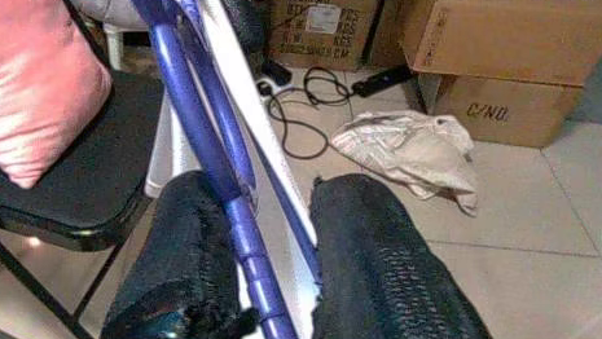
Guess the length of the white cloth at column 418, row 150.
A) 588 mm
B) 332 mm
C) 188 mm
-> B
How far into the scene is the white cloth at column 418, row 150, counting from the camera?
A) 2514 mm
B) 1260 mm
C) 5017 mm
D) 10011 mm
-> B
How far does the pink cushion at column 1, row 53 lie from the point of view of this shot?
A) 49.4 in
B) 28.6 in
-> B
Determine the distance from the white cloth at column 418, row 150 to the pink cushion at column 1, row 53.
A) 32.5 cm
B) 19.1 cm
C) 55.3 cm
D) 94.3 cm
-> D
